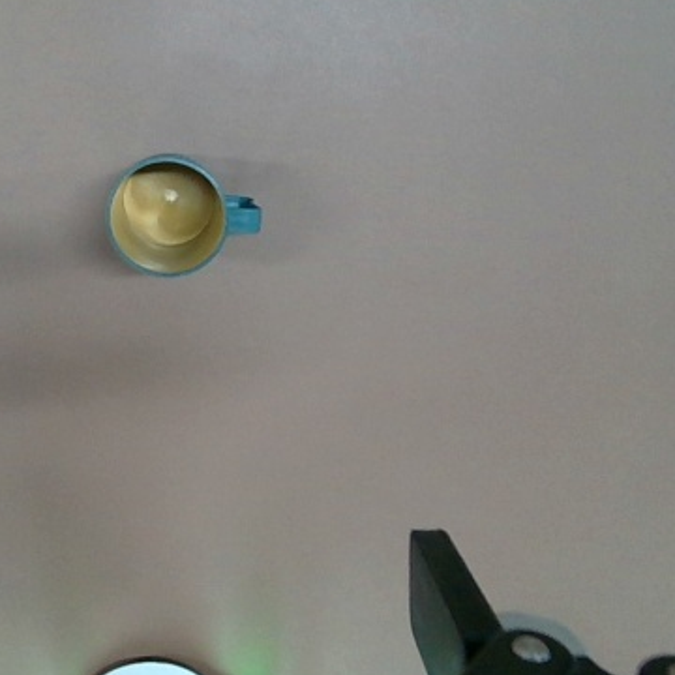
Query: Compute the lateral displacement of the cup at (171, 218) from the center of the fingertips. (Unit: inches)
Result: left 1.7
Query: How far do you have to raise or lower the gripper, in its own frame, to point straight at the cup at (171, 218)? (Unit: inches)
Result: up 2.5
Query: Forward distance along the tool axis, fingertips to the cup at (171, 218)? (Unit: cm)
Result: 41.1
